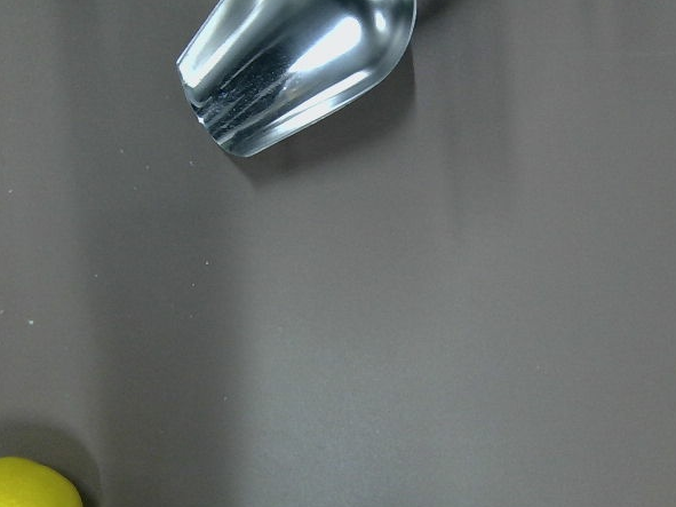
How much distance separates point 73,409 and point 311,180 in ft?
0.698

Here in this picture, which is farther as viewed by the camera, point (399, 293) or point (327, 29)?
point (399, 293)

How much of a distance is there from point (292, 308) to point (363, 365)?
0.058 metres

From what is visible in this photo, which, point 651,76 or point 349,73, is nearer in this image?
point 349,73

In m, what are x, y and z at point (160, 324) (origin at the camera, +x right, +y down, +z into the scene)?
(-0.113, 0.045, 0.340)

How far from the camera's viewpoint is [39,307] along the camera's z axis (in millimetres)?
341

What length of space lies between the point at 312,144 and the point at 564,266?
0.177 meters

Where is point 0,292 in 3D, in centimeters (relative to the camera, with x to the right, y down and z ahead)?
(-21.5, 2.5, 34.1)

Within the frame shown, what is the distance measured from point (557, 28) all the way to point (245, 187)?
0.720 feet

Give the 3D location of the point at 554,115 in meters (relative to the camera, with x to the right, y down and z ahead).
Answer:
(0.136, -0.087, 0.329)

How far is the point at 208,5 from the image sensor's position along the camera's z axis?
329 millimetres

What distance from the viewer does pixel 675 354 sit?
33.7cm

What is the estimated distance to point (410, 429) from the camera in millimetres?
342

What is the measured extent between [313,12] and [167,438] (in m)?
0.278

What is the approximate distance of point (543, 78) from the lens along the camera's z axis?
0.327m

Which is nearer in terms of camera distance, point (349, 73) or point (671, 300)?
point (349, 73)

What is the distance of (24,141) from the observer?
335 mm

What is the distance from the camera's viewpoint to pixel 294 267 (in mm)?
337

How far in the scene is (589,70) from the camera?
32.7cm

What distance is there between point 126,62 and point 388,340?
241mm

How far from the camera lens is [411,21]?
28.2 centimetres
